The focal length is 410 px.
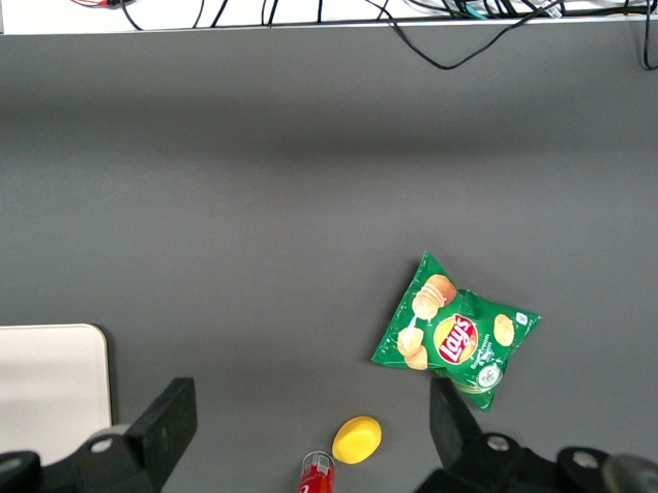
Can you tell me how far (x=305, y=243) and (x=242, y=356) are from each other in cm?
20.3

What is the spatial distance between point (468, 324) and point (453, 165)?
0.236 meters

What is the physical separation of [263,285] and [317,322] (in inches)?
4.00

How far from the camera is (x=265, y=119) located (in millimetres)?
623

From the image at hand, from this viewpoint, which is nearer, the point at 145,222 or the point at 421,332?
the point at 421,332

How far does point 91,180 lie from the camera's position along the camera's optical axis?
633 mm

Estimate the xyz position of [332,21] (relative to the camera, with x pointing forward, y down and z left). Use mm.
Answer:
(617, -339, -6)

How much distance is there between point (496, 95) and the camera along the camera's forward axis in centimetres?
61.4

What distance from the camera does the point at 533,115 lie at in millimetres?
614

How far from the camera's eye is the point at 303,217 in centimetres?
62.9

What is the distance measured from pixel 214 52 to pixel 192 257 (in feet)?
1.027

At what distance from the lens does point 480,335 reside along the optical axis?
584 mm

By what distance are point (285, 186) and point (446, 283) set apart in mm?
281

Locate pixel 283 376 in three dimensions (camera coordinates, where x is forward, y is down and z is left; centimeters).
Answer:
(64.6, 20.5, 7.0)

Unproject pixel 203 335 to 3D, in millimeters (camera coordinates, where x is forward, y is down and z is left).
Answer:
(645, 139, 196)

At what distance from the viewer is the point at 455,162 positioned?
0.620m

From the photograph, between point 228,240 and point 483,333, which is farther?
point 228,240

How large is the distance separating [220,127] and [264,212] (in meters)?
0.144

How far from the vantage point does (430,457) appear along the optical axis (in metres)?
0.657

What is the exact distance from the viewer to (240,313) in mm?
641
